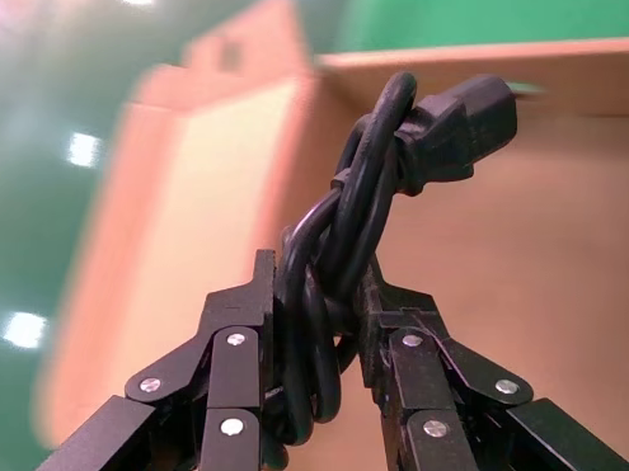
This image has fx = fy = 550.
The estimated distance from the spot at [390, 38] to the box located at [583, 285] is 0.175 m.
The distance from the camera to the box located at [583, 285] is 0.246 m.
From where the picture was taken, the spot at [482, 306] is about 0.265 m away.
Of the spot at [591, 338] and the spot at [421, 0], the one farther from the camera is the spot at [421, 0].
